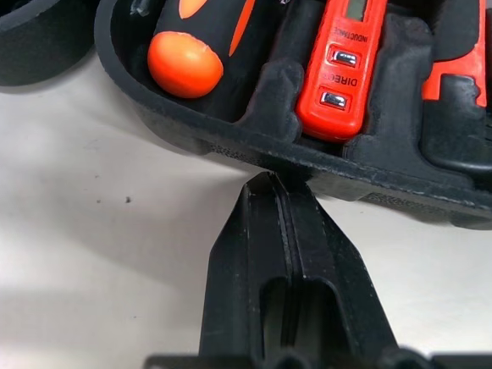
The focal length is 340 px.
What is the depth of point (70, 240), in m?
0.094
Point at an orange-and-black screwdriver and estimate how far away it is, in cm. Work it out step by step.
Location: (209, 4)
Edge pixels: (164, 6), (240, 38)
Span in the image = sqrt((240 - 164)**2 + (38 - 6)**2) = 82 px
Actual span ~ 2.4 cm
Distance = focal length * actual span / span in the image = 340 * 2.4 / 82 = 10.0 cm
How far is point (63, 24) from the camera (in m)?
0.096
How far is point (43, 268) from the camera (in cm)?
9.1
